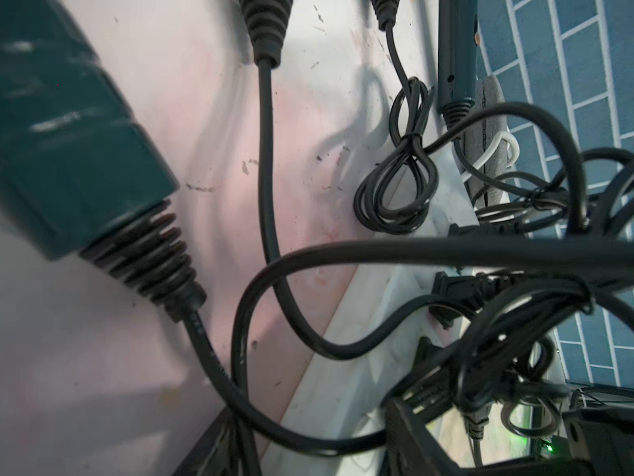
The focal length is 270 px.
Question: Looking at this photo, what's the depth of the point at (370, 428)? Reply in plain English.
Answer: The distance between the lens and the point at (370, 428) is 9.7 cm.

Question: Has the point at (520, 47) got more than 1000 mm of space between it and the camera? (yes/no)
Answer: No

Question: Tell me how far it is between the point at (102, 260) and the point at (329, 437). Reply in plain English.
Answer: The actual distance between the point at (102, 260) and the point at (329, 437) is close to 8.6 cm.

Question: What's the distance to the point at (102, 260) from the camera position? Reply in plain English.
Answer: The camera sees the point at (102, 260) at a depth of 6.0 cm.

